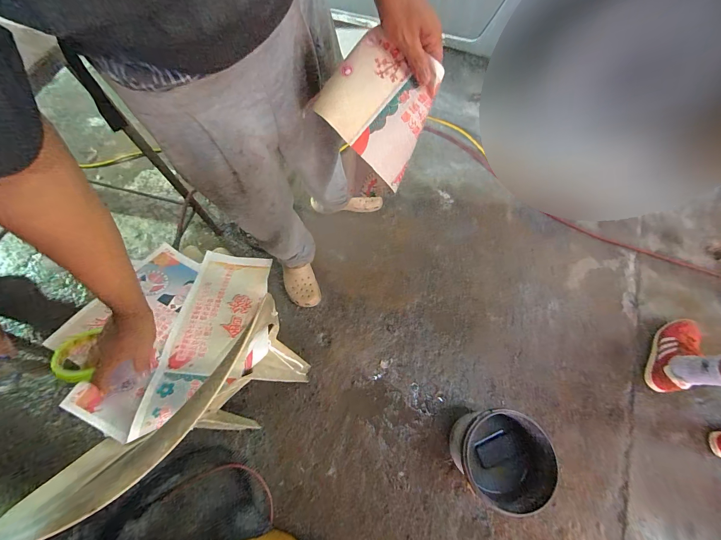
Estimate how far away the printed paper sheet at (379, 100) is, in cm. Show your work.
Edges: (324, 85), (399, 185)
Actual size: about 18.0 cm
Apparent size = sqrt((399 - 324)^2 + (185 - 85)^2) = 125 px
Focal length: about 310 px
Depth = focal length * actual size / apparent size = 310 * 18.0 / 125 = 44.6 cm
